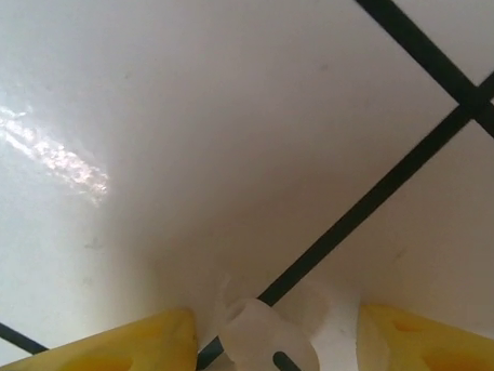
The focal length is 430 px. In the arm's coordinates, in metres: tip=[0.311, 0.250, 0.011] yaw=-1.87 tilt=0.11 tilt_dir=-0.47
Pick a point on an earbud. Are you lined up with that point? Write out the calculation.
Earbud: pixel (274, 356)
Spot straight below the gripper: (275, 328)
Error right in the image ≈ 0.000 m
Error up in the image ≈ 0.001 m
Image right, in the arm's axes = (cos(yaw), sin(yaw)) = (cos(-1.87), sin(-1.87)) = (-0.295, -0.956)
Image up, in the arm's axes = (-sin(yaw), cos(yaw)) = (0.956, -0.295)
Move = error right × image right + error up × image up = 0.000 × (-0.295, -0.956) + 0.001 × (0.956, -0.295) = (0.001, 0.000) m
Goal = tip + move = (0.311, 0.250) + (0.001, 0.000) = (0.312, 0.250) m
Length of the move = √(0.001² + 0.000²) = 0.001 m
Lined up (within 0.02 m)? 0.001 < 0.02, so yes
